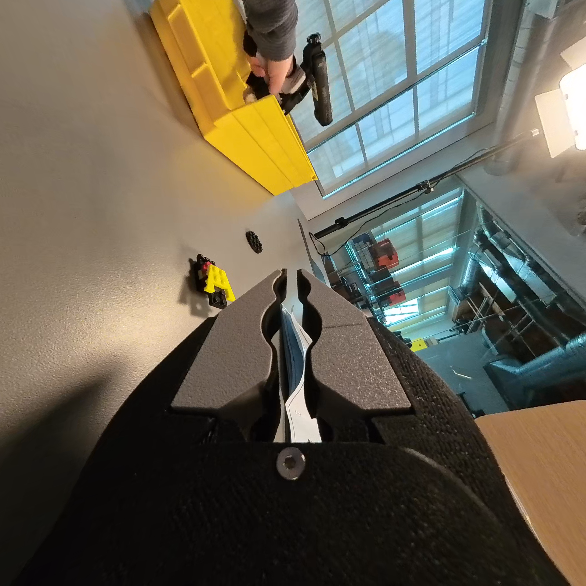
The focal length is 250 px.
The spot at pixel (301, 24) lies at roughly 211 centimeters from the camera.
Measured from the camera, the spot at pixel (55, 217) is 11 centimeters away.
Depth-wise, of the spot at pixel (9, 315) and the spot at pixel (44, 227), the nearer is the spot at pixel (9, 315).
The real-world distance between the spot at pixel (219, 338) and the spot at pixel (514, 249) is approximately 429 centimeters.
